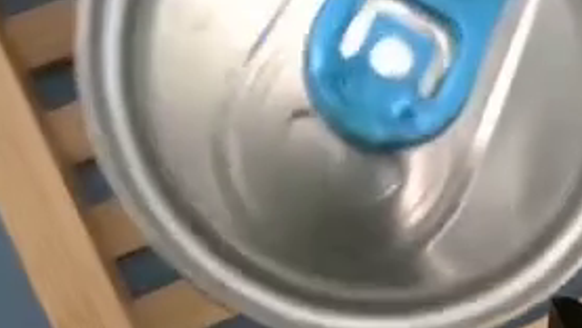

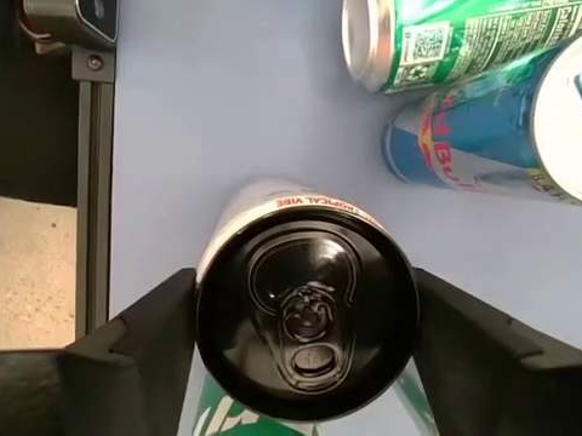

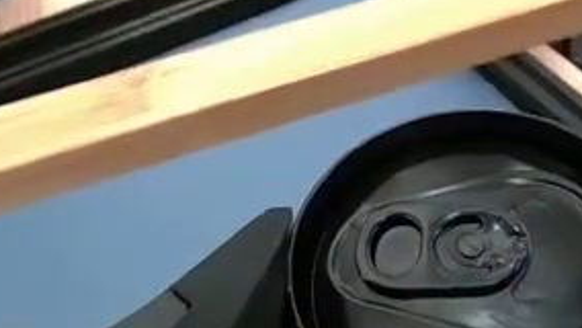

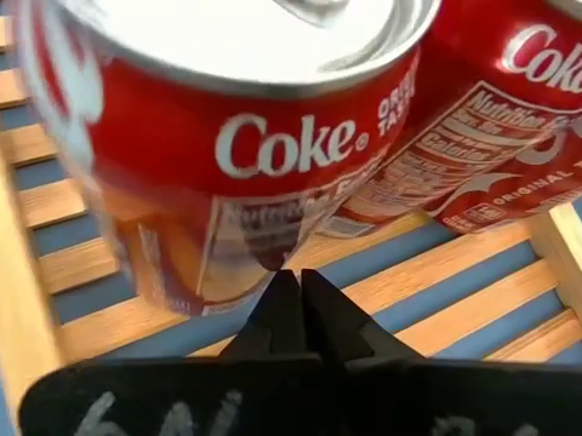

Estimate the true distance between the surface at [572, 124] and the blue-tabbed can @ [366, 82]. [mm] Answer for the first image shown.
roughly 21 mm
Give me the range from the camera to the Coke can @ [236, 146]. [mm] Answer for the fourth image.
roughly 52 mm
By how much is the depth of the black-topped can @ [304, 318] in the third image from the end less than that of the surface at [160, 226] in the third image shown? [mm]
249 mm
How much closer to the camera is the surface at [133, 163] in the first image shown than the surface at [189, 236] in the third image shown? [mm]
269 mm
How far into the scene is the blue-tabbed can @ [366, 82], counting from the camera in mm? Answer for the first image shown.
roughly 62 mm
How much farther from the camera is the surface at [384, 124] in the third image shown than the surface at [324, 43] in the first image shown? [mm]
287 mm
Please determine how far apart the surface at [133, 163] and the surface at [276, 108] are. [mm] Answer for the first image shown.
roughly 14 mm
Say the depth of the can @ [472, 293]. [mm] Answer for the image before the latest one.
roughly 83 mm
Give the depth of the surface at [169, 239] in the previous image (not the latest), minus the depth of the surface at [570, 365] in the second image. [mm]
277 mm
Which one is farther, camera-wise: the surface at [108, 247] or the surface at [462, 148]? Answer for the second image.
the surface at [108, 247]
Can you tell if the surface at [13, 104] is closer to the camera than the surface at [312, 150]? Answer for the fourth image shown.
no
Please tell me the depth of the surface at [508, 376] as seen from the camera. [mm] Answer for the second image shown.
roughly 66 mm
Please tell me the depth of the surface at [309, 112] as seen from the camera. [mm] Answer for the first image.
roughly 64 mm
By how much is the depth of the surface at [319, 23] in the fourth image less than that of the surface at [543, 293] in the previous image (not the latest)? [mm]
28 mm
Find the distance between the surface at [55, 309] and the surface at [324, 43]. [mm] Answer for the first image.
roughly 134 mm
